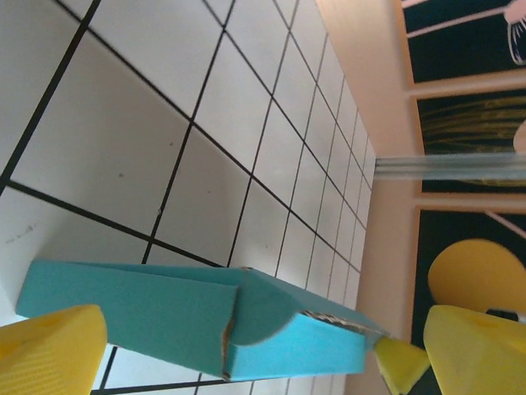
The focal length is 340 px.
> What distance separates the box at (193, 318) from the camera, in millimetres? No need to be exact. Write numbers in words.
One hundred sixteen millimetres.
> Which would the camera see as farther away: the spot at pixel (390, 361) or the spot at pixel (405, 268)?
The spot at pixel (405, 268).
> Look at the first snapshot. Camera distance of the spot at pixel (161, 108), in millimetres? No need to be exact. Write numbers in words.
Two hundred forty-three millimetres.
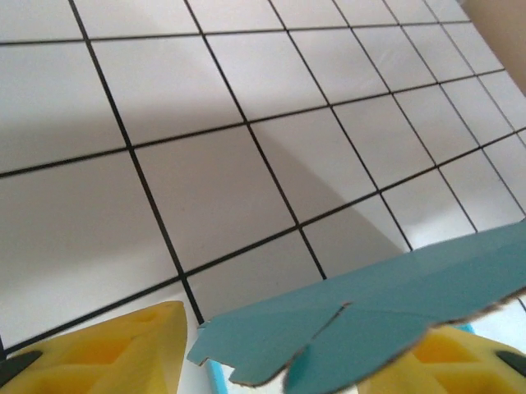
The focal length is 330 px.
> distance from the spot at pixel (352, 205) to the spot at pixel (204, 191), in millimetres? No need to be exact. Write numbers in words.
One hundred thirty-four millimetres.
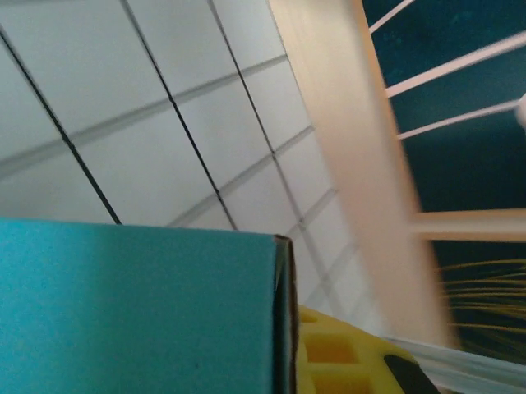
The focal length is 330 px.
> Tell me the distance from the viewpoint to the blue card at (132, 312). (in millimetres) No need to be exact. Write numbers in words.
Forty-five millimetres.
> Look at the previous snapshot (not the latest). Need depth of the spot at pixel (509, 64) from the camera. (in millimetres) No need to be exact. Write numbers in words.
Five hundred forty millimetres.
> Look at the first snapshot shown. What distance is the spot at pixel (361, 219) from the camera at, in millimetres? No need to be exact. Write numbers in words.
Seven hundred forty millimetres.
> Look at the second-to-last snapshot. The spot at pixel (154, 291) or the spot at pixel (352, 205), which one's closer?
The spot at pixel (154, 291).
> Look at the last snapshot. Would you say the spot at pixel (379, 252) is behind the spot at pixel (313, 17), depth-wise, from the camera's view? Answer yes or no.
Yes.
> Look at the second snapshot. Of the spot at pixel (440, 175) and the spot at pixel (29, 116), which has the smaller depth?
The spot at pixel (29, 116).
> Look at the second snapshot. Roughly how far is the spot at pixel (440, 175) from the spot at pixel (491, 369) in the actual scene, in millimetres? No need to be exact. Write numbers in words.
Three hundred forty millimetres.
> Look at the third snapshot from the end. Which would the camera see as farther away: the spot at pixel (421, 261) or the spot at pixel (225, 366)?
The spot at pixel (421, 261).
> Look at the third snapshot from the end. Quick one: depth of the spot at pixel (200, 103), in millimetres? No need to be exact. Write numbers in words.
Two hundred seventy-nine millimetres.
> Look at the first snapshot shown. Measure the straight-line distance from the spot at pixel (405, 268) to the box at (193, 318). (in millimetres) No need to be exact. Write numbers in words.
Seven hundred twenty-five millimetres.
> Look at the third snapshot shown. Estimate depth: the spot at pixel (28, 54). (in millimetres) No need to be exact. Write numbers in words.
Two hundred nineteen millimetres.
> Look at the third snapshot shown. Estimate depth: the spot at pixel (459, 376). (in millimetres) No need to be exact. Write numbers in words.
Four hundred ninety-three millimetres.
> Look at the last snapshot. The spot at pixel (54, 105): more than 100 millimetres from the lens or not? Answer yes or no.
Yes.
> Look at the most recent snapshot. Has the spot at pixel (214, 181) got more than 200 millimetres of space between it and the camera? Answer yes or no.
Yes.
